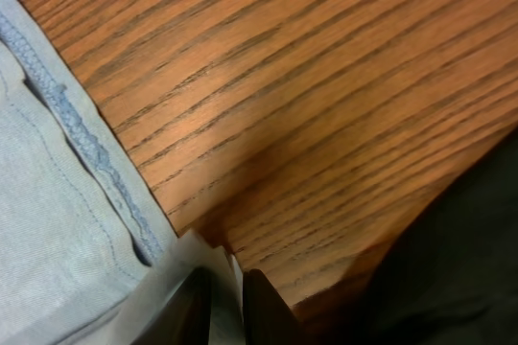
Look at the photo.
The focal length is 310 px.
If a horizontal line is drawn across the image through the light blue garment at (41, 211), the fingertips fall below it.
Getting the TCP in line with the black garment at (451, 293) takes 3 in to the right and 1 in down.
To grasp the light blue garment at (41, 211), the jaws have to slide left.
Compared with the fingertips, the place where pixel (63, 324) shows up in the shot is lower.
